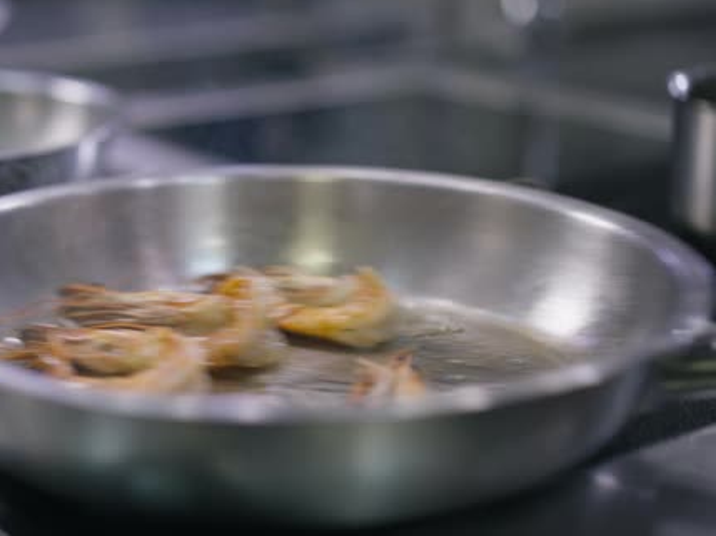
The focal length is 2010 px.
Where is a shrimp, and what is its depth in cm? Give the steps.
Pixel: (196, 316)
Edges: (65, 299), (281, 333)
Size in the image = √((281 − 65)² + (333 − 299)²) = 219 px
Actual size ≈ 7.5 cm
Distance from the camera = focal length × actual size ÷ size in the image = 2010 × 7.5 ÷ 219 = 68.8 cm
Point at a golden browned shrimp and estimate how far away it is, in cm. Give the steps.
Pixel: (119, 359)
Edges: (4, 353), (204, 368)
Size in the image = √((204 − 4)² + (368 − 353)²) = 201 px
Actual size ≈ 6.5 cm
Distance from the camera = focal length × actual size ÷ size in the image = 2010 × 6.5 ÷ 201 = 65.0 cm
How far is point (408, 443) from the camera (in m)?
0.561
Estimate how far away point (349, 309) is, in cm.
69.5
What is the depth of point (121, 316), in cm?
71.0
